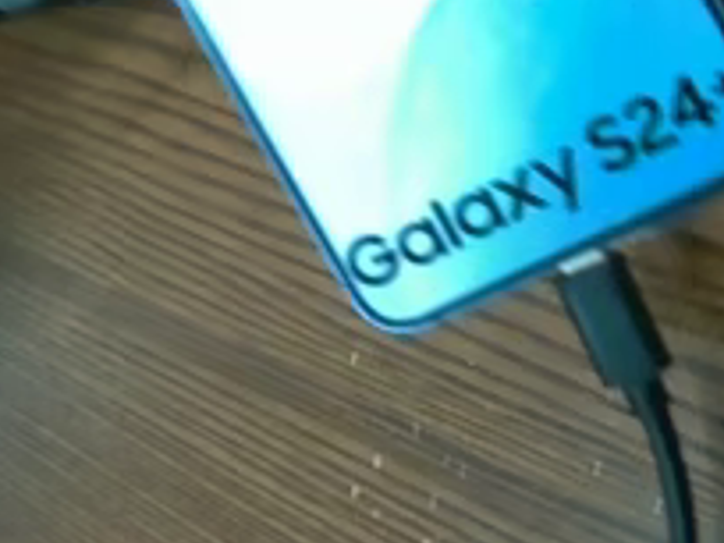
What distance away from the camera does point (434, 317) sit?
7.73 inches

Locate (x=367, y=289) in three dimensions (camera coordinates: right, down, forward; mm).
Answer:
(1, 3, 197)

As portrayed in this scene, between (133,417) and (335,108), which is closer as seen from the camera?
(335,108)

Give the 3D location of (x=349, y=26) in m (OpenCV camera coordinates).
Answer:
(-0.002, -0.040, 0.185)

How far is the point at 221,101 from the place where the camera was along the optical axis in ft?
0.871

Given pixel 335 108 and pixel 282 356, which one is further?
pixel 282 356

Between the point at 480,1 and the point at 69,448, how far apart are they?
0.202 m

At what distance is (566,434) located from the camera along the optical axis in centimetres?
22.6

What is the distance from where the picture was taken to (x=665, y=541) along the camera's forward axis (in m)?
0.217

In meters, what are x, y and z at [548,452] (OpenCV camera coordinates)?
(0.036, 0.034, 0.229)

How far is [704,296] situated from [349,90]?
0.072m

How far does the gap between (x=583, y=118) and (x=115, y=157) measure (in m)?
0.150

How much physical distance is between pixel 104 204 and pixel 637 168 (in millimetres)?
162

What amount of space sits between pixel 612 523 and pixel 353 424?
0.062 m

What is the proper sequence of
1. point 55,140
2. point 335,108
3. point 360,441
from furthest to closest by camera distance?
point 55,140, point 360,441, point 335,108

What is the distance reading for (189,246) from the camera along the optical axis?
11.06 inches

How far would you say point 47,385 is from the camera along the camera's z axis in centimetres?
32.8

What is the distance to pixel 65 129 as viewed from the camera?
0.992 feet

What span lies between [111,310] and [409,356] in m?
0.096

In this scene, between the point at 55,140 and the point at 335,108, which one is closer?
the point at 335,108

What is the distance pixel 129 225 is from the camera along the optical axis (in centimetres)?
29.4

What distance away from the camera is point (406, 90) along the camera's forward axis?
18.5 centimetres

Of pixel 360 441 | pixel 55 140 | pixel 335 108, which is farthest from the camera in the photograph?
pixel 55 140
